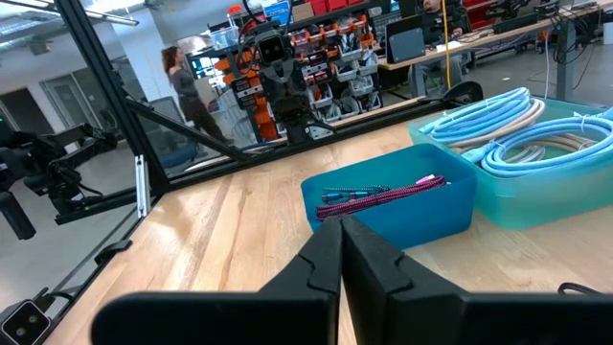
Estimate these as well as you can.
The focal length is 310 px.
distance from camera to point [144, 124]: 85.4 cm
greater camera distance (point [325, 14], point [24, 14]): point [24, 14]
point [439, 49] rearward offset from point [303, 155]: 137.2 cm
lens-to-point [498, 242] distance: 31.4 cm
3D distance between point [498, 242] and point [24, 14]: 483.0 cm
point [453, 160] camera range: 36.6 cm
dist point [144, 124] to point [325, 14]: 178.1 cm
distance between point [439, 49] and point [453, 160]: 206.8 cm
